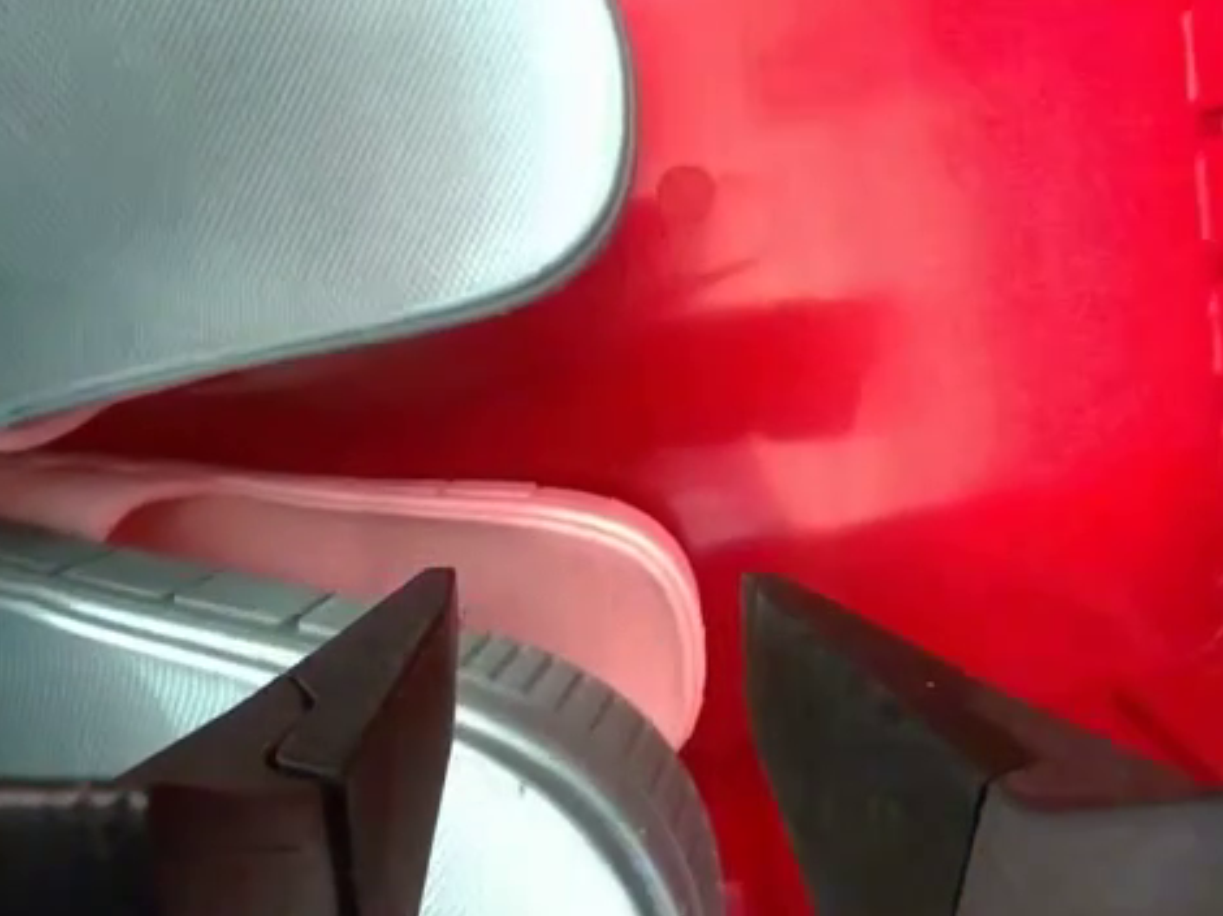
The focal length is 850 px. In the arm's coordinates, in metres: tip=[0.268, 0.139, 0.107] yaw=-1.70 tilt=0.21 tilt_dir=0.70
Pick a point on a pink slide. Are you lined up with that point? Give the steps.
Pink slide: at (555, 573)
Spot straight below the gripper: (644, 451)
Error right in the image: about -0.019 m
Error up in the image: about -0.024 m
Image right, in the arm's axes = (cos(yaw), sin(yaw)) = (cos(-1.70), sin(-1.70)) = (-0.129, -0.992)
Image up, in the arm's axes = (-sin(yaw), cos(yaw)) = (0.992, -0.129)
Move = error right * image right + error up * image up = -0.019 * (-0.129, -0.992) + (-0.024) * (0.992, -0.129) = (-0.021, 0.022) m
New position = tip + move = (0.268, 0.139) + (-0.021, 0.022) = (0.247, 0.161) m
Length of the move = sqrt((-0.021)^2 + 0.022^2) = 0.030 m
Lined up (within 0.02 m)? 0.030 >= 0.02, so no
